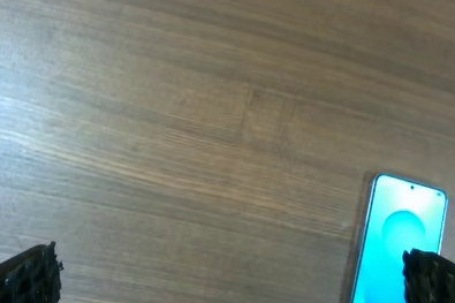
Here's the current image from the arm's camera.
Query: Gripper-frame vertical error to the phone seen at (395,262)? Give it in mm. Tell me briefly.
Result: You'd move 160 millimeters down.
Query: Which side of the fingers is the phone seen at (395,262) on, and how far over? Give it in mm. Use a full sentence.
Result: The side-to-side move that centers the gripper on the phone seen at (395,262) is 131 millimeters to the right.
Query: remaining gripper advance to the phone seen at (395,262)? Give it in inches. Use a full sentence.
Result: The fingertips would draw even with the phone seen at (395,262) after a forward move of 6.4 inches.
